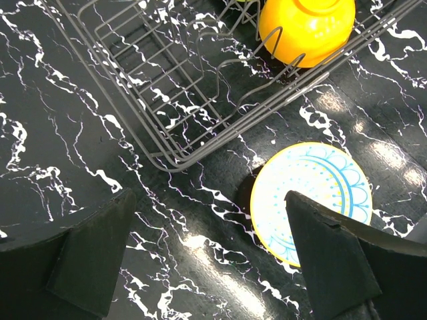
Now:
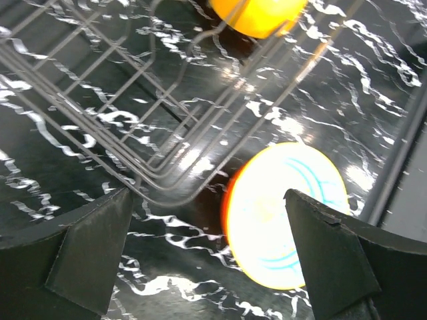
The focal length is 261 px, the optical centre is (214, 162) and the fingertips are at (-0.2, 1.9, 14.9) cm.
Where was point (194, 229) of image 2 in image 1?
[235, 206]
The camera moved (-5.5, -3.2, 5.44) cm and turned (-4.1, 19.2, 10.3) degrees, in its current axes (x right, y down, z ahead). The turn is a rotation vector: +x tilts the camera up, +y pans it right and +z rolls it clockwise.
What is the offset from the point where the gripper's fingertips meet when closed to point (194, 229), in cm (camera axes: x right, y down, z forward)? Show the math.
In image 1: (235, 206)
Lens distortion: small
With the camera's turn undone = (235, 206) rotated by (4.1, -19.2, -10.3) degrees = (153, 191)
Disparity in x = 153 - 194 = -41 px
Pixels from centre = 153 - 214 = -61 px
Depth = (focal length × move right - pixels from centre × move ahead) / disparity = (261 × (-5.5) - (-61) × 5.44) / (-41) = (-1435.5 - (-331.84)) / (-41) = -1103.66 / (-41) = 26.9 cm
Right of the camera = (x - centre x) × depth / focal length = (194 - 214) × 26.9 / 261 = -2.1 cm
Down from the camera = (y - centre y) × depth / focal length = (229 - 162) × 26.9 / 261 = 6.9 cm
From the fingertips = (right, down, depth) - fingertips = (-2.1, 6.9, 26.9) - (-0.2, 1.9, 14.9) = (-1.9, 5.0, 12.0) cm
Is that point where the fingertips would close? no
